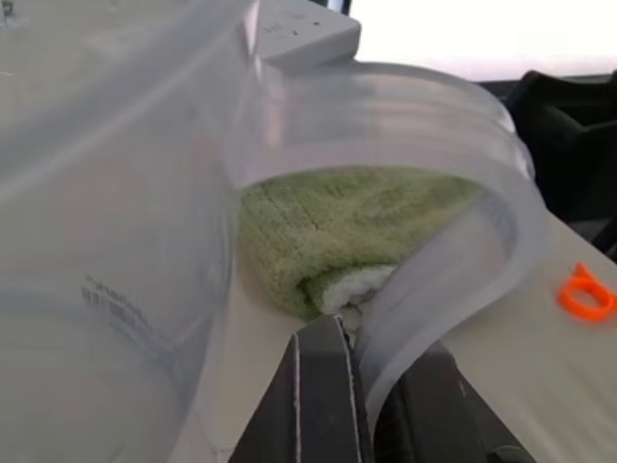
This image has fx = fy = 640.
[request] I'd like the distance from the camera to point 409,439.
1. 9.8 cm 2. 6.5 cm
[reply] 2.
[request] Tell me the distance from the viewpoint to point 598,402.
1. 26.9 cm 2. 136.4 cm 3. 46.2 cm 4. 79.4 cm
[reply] 1.
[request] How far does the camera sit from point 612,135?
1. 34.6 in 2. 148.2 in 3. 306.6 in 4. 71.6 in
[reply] 1.
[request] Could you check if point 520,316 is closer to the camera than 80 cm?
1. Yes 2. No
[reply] 1.
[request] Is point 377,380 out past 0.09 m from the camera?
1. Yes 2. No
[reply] 2.
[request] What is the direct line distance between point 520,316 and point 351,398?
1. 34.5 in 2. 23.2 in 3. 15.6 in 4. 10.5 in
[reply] 4.
